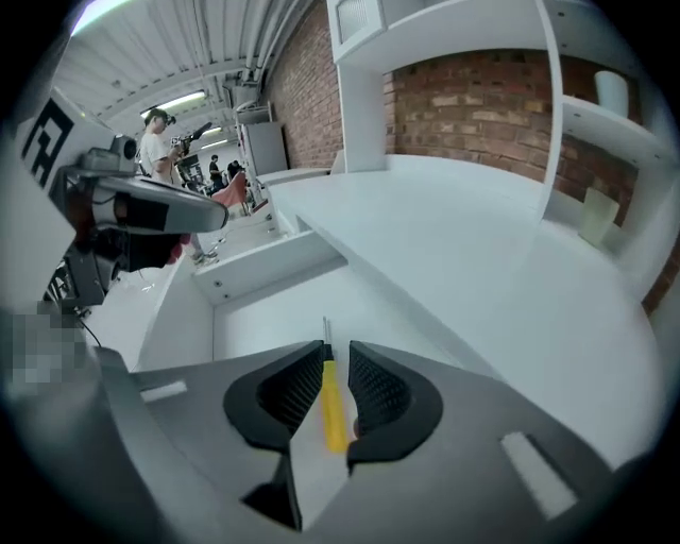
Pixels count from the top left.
Let me know whether the screwdriver is farther from the camera than 8.6 cm.
yes
Point to the drawer.
(271, 319)
Tell me if the surface at (387, 304) is farther away than the surface at (253, 162).
no
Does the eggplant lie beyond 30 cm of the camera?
I'd need a view that shows the eggplant, and this one doesn't.
